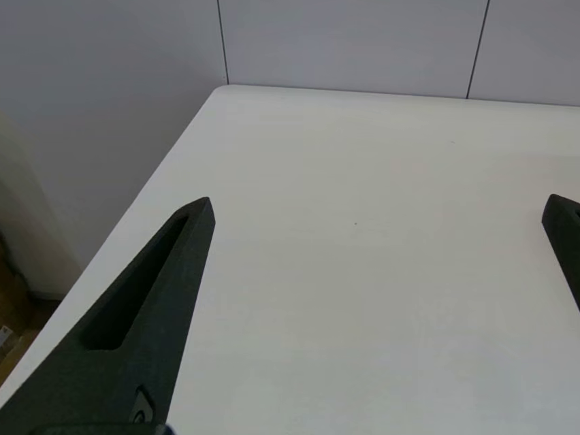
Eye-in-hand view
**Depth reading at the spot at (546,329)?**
33.8 cm

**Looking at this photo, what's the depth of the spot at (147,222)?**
45.6 cm

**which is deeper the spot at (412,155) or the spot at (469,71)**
the spot at (469,71)

